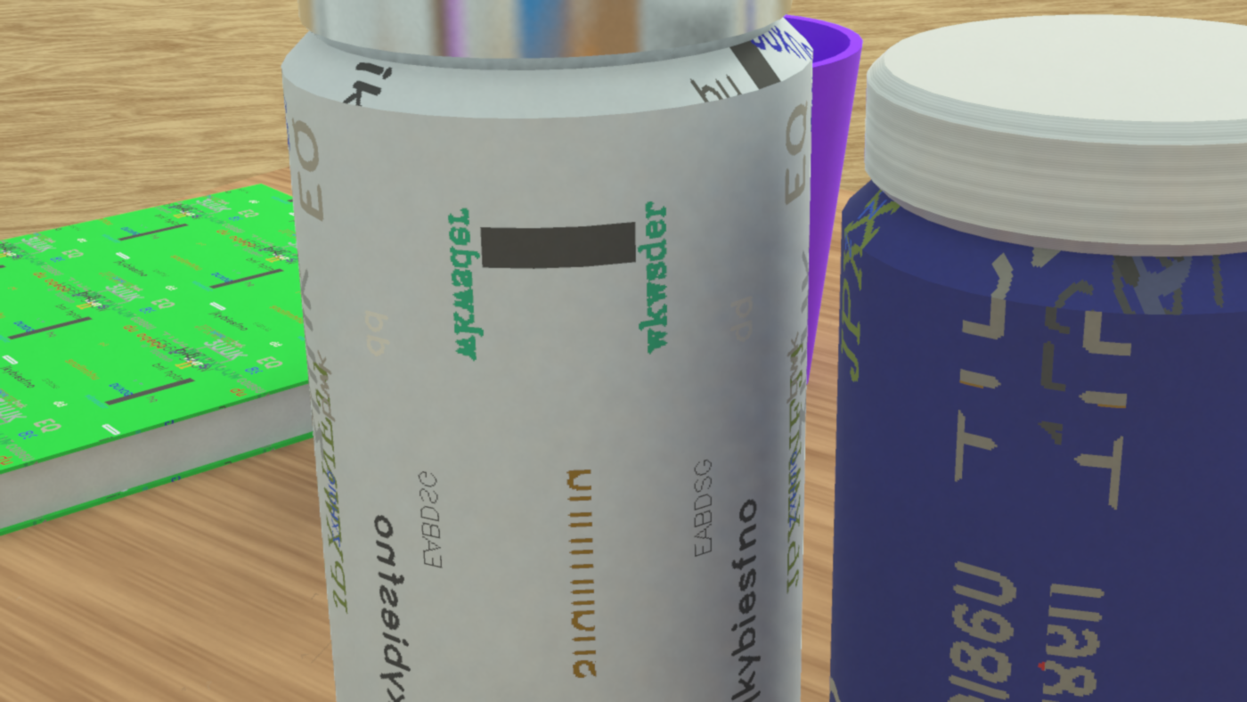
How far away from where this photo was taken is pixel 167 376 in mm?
457

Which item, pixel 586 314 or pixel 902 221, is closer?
pixel 902 221

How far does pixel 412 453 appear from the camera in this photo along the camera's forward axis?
258mm

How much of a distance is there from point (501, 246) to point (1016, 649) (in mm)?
82

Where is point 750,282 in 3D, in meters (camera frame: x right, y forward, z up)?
(0.017, 0.256, 0.009)

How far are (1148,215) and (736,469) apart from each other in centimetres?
8.3

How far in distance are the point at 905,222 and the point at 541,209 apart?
0.049m

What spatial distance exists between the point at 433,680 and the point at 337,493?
3.1 centimetres

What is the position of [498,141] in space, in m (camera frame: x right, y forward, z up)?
(-0.016, 0.236, 0.027)

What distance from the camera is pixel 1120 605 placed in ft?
0.697

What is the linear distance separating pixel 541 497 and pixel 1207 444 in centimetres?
9.1

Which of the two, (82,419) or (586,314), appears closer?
(586,314)

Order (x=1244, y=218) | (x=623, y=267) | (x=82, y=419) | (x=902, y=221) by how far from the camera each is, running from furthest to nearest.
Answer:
(x=82, y=419)
(x=623, y=267)
(x=902, y=221)
(x=1244, y=218)

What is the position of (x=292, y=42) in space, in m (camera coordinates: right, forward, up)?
(-0.568, 3.191, 0.530)

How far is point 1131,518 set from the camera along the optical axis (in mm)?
208

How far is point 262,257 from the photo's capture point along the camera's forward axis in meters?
0.542

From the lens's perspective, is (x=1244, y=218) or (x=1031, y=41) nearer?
(x=1244, y=218)

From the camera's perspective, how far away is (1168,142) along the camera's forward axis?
19.5cm

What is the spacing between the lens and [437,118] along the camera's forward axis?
9.34 inches

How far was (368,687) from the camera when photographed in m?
0.281

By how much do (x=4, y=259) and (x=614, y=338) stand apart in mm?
348

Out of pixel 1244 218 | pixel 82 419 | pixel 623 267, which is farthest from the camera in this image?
pixel 82 419

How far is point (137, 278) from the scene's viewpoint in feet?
1.726
